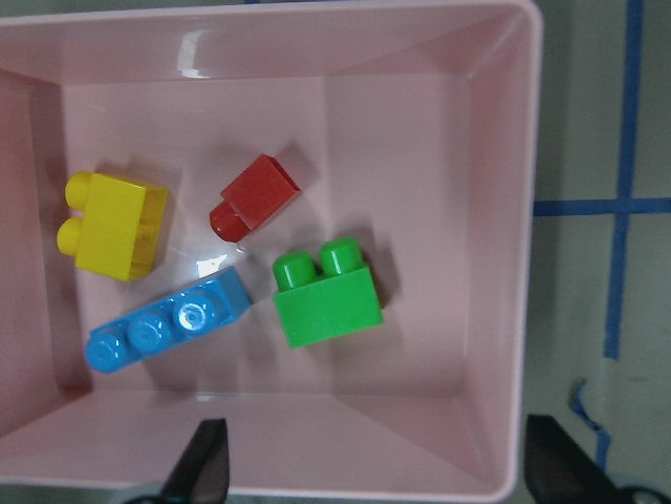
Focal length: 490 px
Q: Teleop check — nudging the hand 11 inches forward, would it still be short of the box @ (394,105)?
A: nope
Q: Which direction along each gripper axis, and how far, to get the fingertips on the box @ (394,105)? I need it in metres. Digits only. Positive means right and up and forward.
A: [0.025, 0.135, 0.176]
